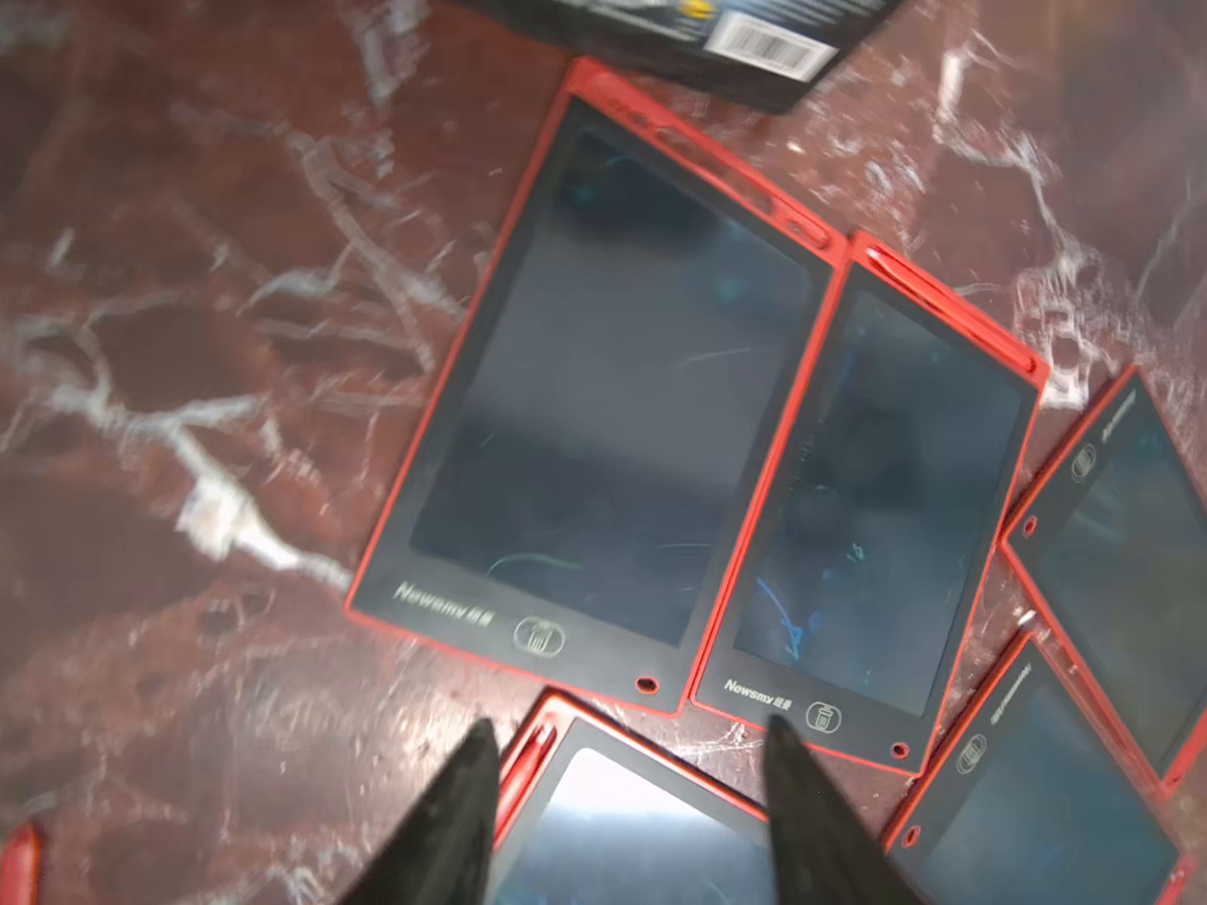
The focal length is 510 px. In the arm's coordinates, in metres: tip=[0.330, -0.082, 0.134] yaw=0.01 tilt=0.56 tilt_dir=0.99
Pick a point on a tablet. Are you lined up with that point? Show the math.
Tablet: at (838, 630)
Going straight down, the gripper lands at: (534, 582)
Error right in the picture ≈ 0.147 m
Error up in the picture ≈ -0.033 m
Picture right, in the arm's axes = (cos(yaw), sin(yaw)) = (cos(0.01), sin(0.01)) = (1.000, 0.010)
Picture up, in the arm's axes = (-sin(yaw), cos(yaw)) = (-0.010, 1.000)
Move = error right × picture right + error up × picture up = 0.147 × (1.000, 0.010) + (-0.033) × (-0.010, 1.000) = (0.147, -0.032) m
Goal = tip + move = (0.330, -0.082) + (0.147, -0.032) = (0.477, -0.114) m
Length of the move = √(0.147² + (-0.032)²) = 0.150 m
Lined up (within 0.02 m)? 0.150 ≥ 0.02, so no
